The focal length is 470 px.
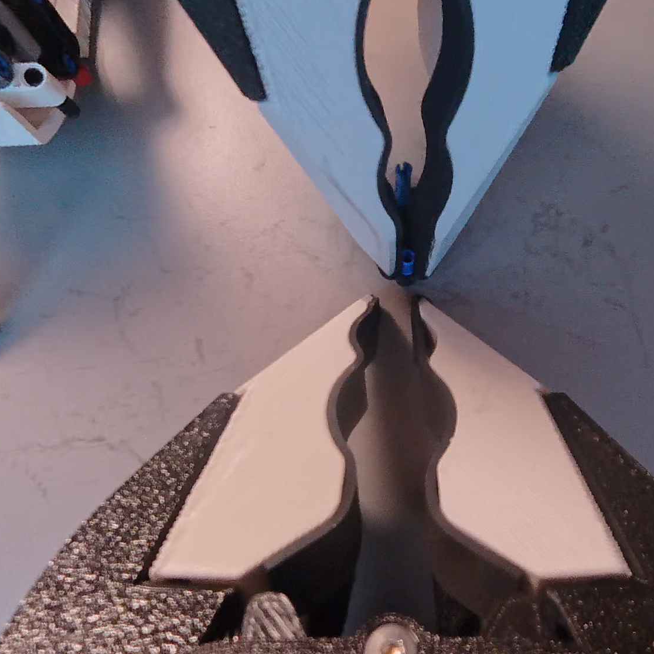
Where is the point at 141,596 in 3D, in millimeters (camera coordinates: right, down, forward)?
(-23, 35, 64)

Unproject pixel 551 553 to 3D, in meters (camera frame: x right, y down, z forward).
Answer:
(0.032, 0.032, 0.060)

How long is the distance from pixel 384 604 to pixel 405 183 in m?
0.126

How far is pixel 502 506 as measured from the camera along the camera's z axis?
2.69 inches

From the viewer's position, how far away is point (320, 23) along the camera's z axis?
89mm

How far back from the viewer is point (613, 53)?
0.551 ft

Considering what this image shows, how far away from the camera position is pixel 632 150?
157 mm

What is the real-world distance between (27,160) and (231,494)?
0.529ft

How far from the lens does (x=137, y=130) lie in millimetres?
184

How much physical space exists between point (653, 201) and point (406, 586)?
15.1cm

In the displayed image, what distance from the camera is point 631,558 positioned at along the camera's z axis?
0.058 metres

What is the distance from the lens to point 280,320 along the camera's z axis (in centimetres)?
15.8

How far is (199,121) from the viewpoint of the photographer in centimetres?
18.2

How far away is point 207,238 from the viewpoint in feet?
0.555

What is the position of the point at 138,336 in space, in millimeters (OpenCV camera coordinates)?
(-57, 4, 163)
